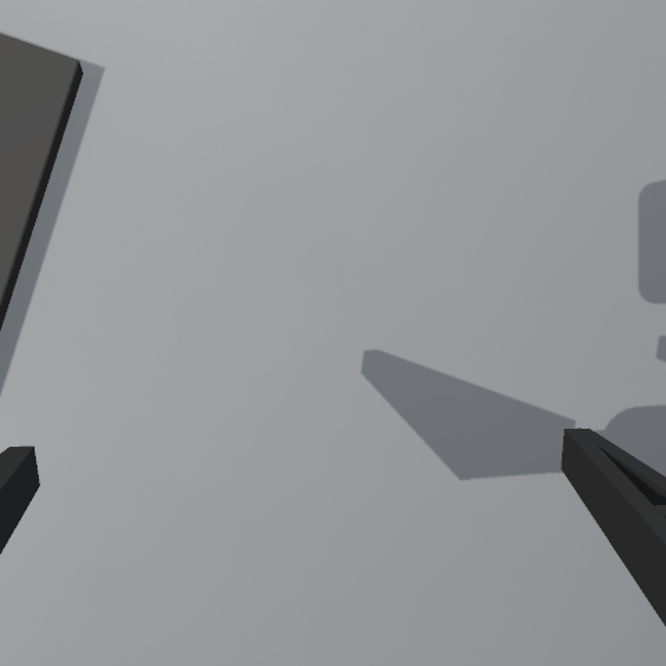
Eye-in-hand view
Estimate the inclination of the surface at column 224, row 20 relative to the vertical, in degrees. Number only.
90
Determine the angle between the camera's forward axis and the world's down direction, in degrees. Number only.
12
